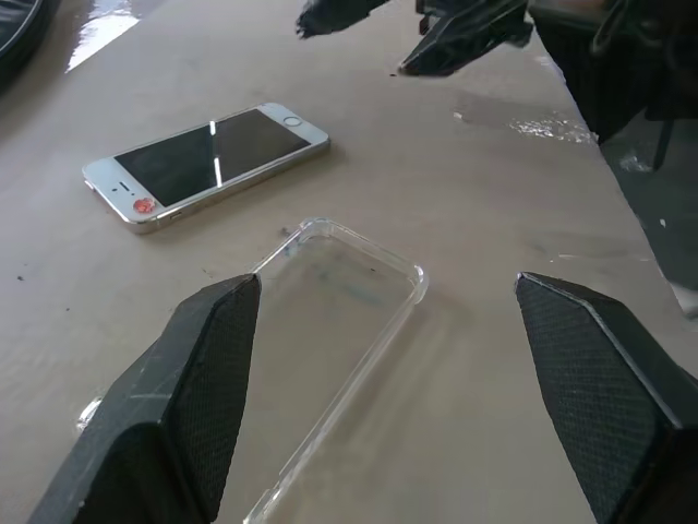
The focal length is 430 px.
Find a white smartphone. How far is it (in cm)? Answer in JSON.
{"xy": [160, 180], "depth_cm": 21.2}
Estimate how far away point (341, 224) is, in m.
0.213
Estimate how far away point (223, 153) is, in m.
0.234
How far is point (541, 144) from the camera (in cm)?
28.5
